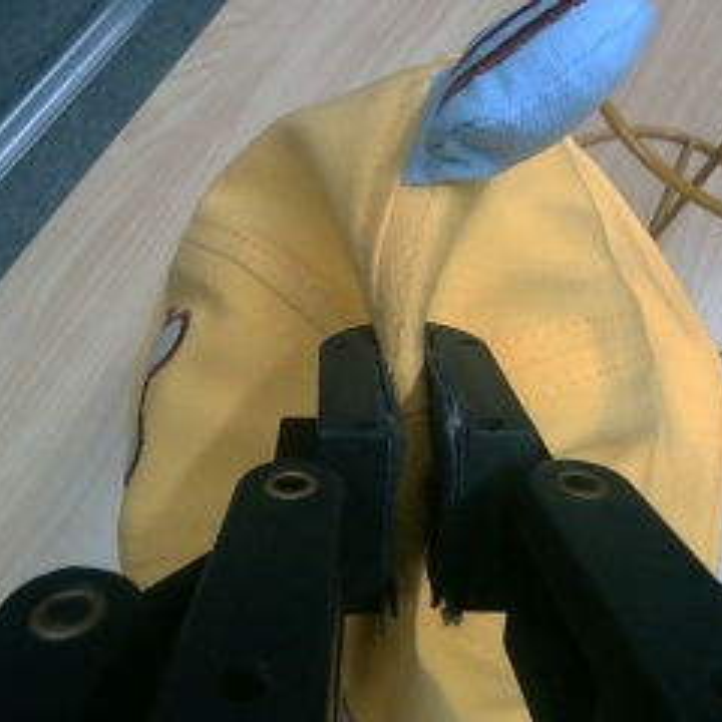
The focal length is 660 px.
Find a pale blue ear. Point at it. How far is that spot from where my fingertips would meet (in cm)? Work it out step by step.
Where the fingertips would meet: pixel (392, 404), depth ≈ 11.4 cm
Pale blue ear: pixel (536, 70), depth ≈ 9.5 cm
Forward = object depth − fingertip depth = 9.5 − 11.4 = -1.9 cm
Right of the fingertips ≈ 2.0 cm
Down from the fingertips ≈ -5.0 cm
Straight-line distance = √(forward² + right² + down²) = √((-1.9)² + 2.0² + (-5.0)²) = 5.7 cm
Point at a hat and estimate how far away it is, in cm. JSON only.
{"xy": [386, 218], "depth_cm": 11.4}
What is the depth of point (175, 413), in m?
0.15
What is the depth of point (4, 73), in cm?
122.0
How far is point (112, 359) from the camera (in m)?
0.40
